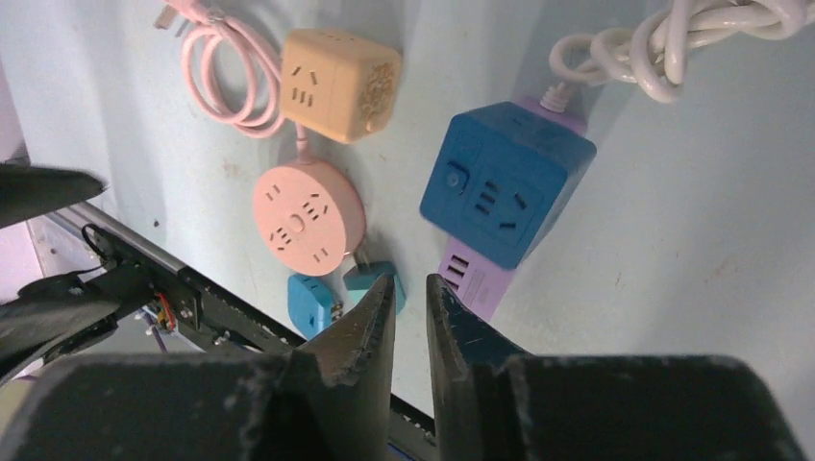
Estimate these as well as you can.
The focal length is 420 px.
1. Which side of the blue cube socket at (513,160) is the beige cube socket at (340,67) on in the image, left or right?
Left.
2. depth relative to the camera, the blue cube socket at (513,160) vs the blue plug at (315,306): farther or closer?
Closer.
3. In image coordinates, is the blue cube socket at (513,160) located right or left of the blue plug?
Right.
4. For the blue cube socket at (513,160) to reach the beige cube socket at (340,67), which vertical direction in the image does it need to move?
Up.
5. The blue plug is staying where it is; to get the beige cube socket at (340,67) there, must it go farther from the camera or closer to it?
Farther.
6. Looking from the blue cube socket at (513,160) in the image, is the blue plug up or down?
Down.
